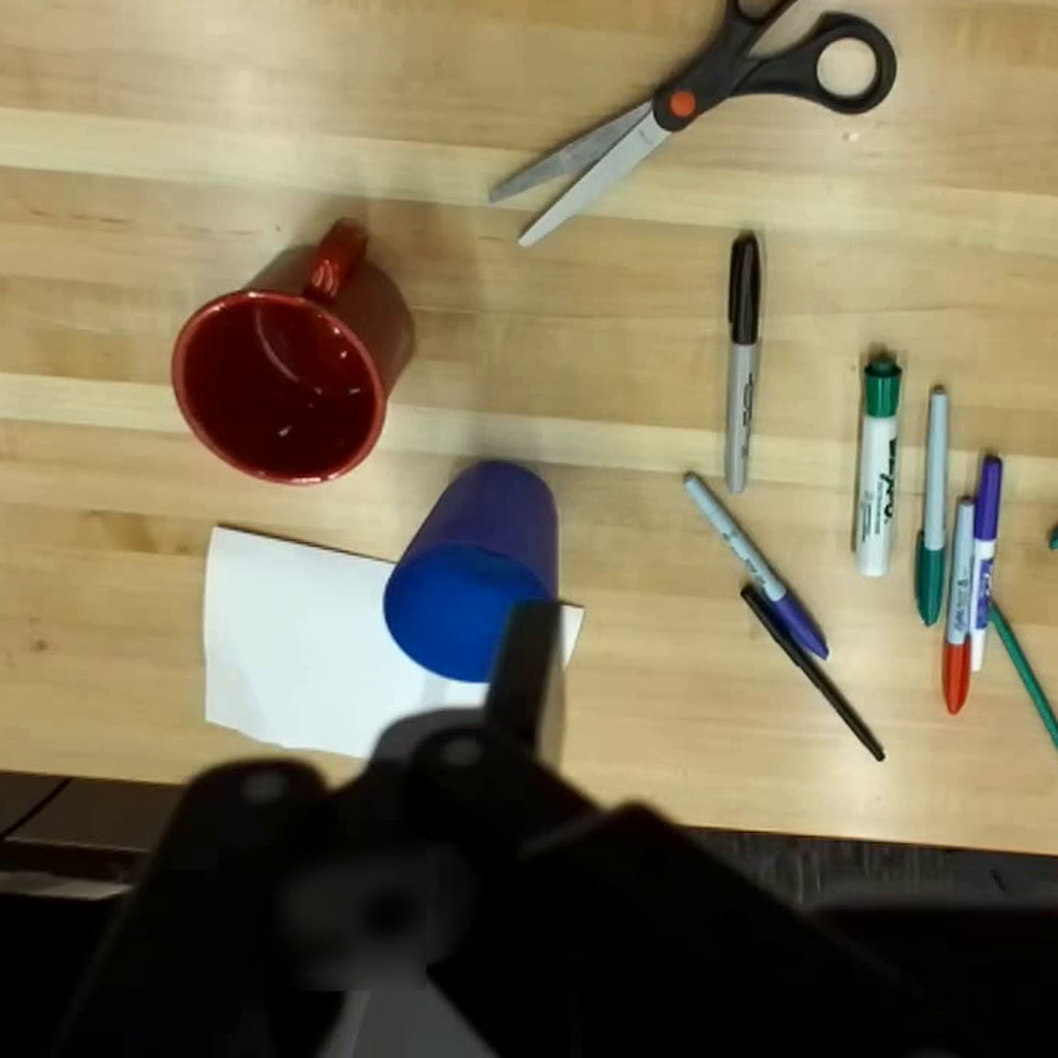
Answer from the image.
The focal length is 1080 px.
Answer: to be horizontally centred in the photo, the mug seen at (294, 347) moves right.
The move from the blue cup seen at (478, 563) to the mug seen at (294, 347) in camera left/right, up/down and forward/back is 9 cm left, 11 cm up and 0 cm back.
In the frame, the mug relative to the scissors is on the left.
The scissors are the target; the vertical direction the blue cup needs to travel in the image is up.
